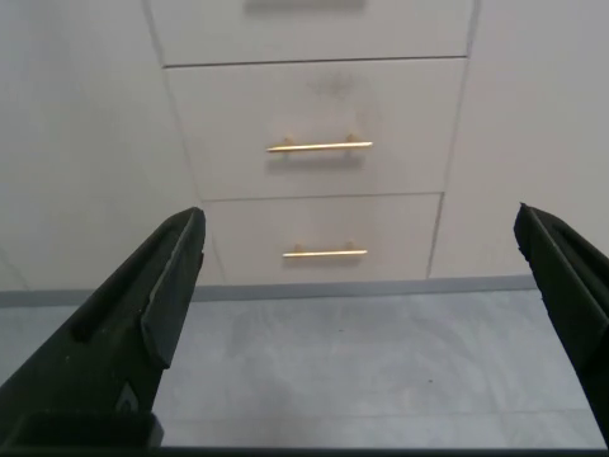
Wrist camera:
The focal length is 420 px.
Pixel column 308, row 239 has a depth from the camera of 76.3 centimetres.
The drawers at column 322, row 127 has a depth from the camera of 60.7 centimetres.
Pixel column 510, row 146 has a depth from the camera of 61.7 centimetres.
